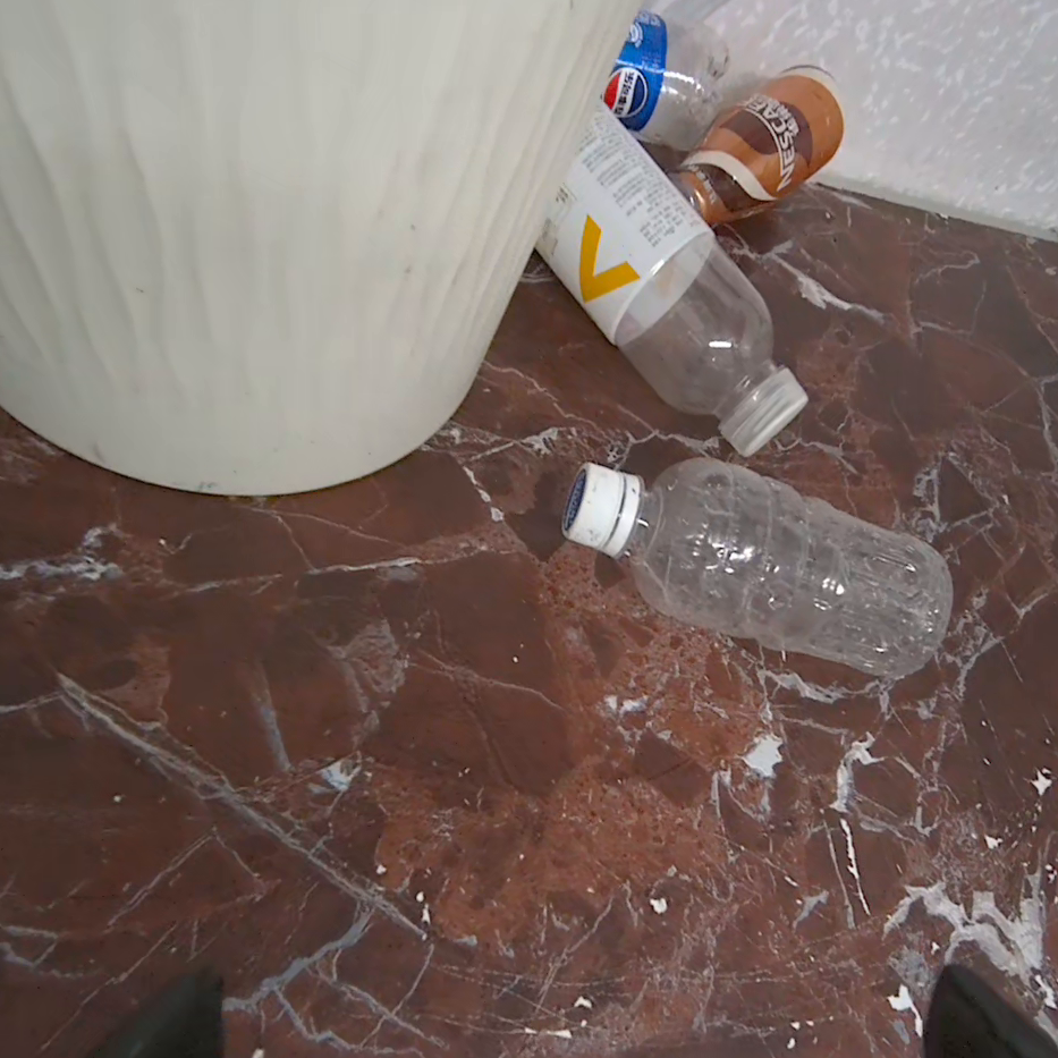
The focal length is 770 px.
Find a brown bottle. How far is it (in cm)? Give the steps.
Pixel: (769, 143)
Opposite edges: (735, 106), (794, 187)
Size in the image = √((794 − 735)² + (187 − 106)²) = 100 px
Actual size ≈ 5.5 cm
Depth = focal length × actual size ÷ size in the image = 770 × 5.5 ÷ 100 = 42.4 cm
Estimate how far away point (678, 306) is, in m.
0.35
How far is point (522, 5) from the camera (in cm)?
15.9
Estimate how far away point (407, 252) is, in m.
0.21
